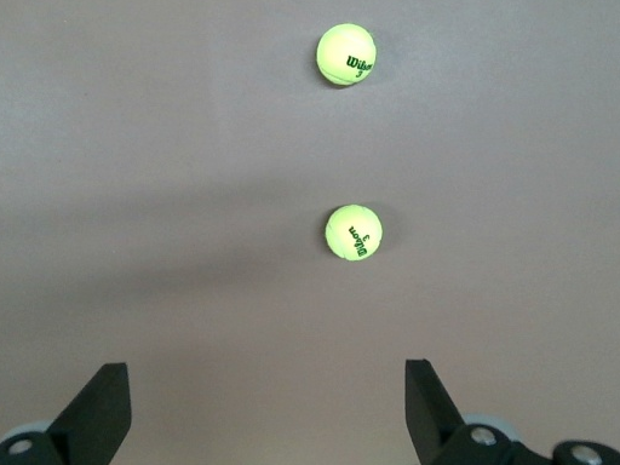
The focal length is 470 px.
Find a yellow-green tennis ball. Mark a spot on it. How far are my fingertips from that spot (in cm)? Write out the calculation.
Where the fingertips would meet: at (267, 368), depth ≈ 16.4 cm
Yellow-green tennis ball: at (345, 50), depth ≈ 51.3 cm
Forward = object depth - fingertip depth = 51.3 - 16.4 = 34.9 cm
Right of the fingertips ≈ 6.3 cm
Down from the fingertips ≈ -22.2 cm
Distance = √(forward² + right² + down²) = √(34.9² + 6.3² + (-22.2)²) = 41.8 cm
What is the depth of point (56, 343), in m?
0.641
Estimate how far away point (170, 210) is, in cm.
60.8
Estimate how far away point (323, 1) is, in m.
0.562
